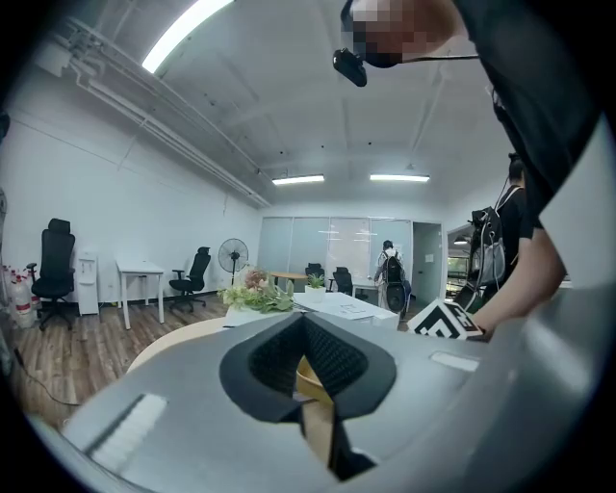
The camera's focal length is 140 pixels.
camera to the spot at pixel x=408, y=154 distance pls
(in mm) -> 2887 millimeters.
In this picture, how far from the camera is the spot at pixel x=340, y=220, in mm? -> 4235 millimeters.
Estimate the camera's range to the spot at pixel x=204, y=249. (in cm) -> 268.9 centimeters.
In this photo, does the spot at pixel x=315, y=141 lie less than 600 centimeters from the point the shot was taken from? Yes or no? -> Yes.
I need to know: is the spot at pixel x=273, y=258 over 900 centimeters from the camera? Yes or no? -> No.
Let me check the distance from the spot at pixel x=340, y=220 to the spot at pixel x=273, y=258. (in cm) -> 241.0 centimeters.
